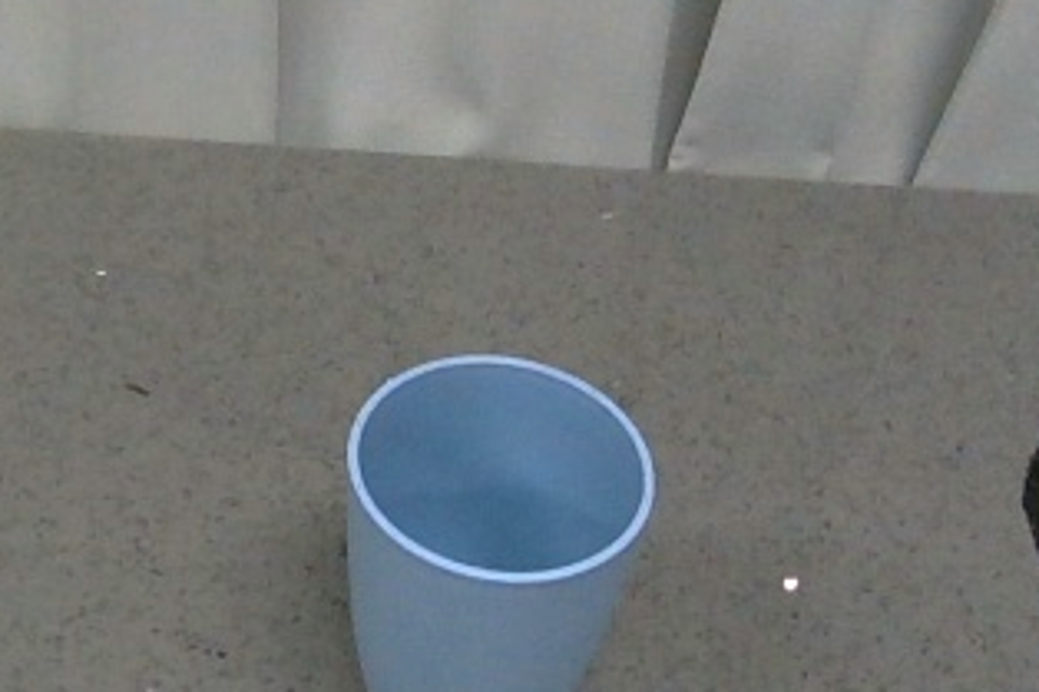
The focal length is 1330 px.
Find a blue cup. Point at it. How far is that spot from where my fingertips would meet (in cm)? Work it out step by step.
Where the fingertips would meet: at (462, 482), depth ≈ 10.2 cm
Blue cup: at (497, 471), depth ≈ 39.2 cm
Ahead = object depth - fingertip depth = 39.2 - 10.2 = 29.0 cm
Right of the fingertips ≈ 3.6 cm
Down from the fingertips ≈ 5.8 cm
Straight-line distance = sqrt(ahead^2 + right^2 + down^2) = sqrt(29.0^2 + 3.6^2 + 5.8^2) = 29.8 cm
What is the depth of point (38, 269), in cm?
56.8
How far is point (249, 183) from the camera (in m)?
0.633
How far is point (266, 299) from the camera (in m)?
0.558
